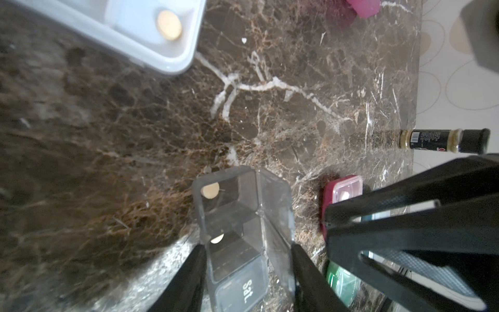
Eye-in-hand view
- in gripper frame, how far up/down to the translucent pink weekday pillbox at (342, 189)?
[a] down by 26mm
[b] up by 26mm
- a
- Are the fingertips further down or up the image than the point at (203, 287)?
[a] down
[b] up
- b
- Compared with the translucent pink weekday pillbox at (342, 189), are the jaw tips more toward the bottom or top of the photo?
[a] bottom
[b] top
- a
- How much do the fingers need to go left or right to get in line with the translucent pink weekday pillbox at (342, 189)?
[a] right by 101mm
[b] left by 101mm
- a
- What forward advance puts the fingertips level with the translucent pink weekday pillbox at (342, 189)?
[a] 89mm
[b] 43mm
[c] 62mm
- a
